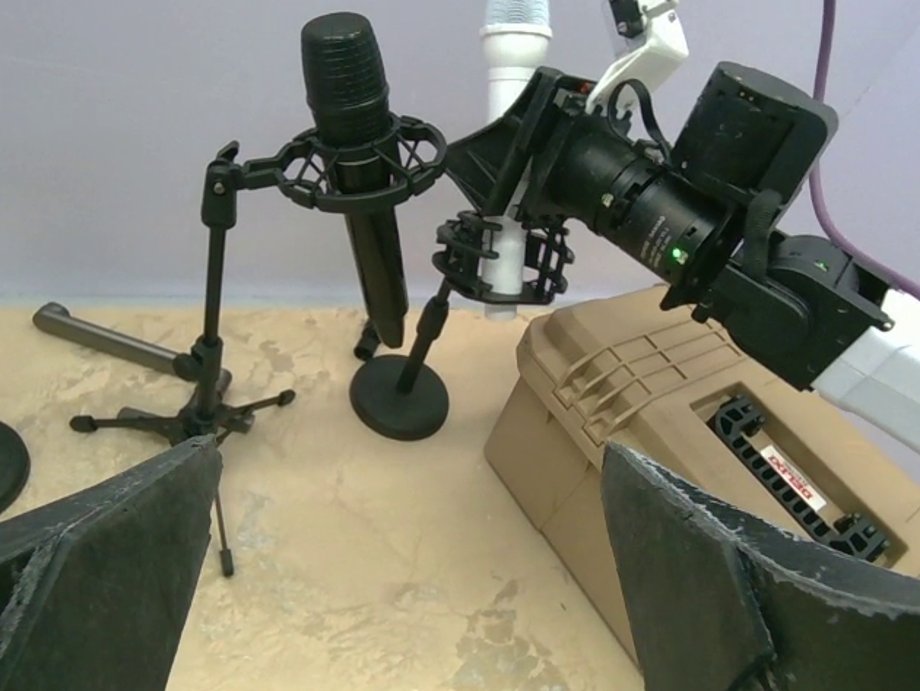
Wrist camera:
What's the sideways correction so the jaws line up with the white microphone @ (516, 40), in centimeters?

The lateral move that lines the hand up with the white microphone @ (516, 40) is 5.7cm to the right.

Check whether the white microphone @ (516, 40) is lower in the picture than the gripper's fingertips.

No.

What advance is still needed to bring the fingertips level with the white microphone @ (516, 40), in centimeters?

The gripper's remaining advance to be level with the white microphone @ (516, 40) is 35.3cm.

